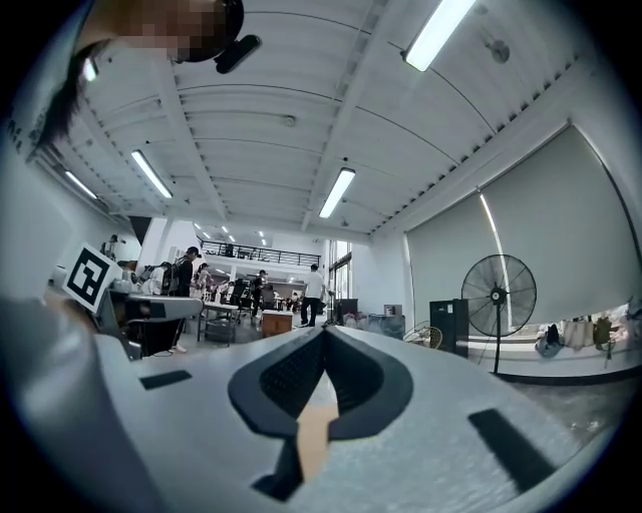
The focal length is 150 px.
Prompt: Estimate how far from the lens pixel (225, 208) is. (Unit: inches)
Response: approximately 120.8 inches

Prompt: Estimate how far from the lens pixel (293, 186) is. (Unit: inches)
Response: approximately 98.0 inches

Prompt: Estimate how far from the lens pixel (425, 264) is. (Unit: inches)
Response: approximately 101.2 inches

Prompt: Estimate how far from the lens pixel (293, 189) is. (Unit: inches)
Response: approximately 101.4 inches

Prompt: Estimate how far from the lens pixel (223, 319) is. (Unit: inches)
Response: approximately 122.2 inches

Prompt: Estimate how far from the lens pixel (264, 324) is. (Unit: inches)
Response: approximately 104.7 inches

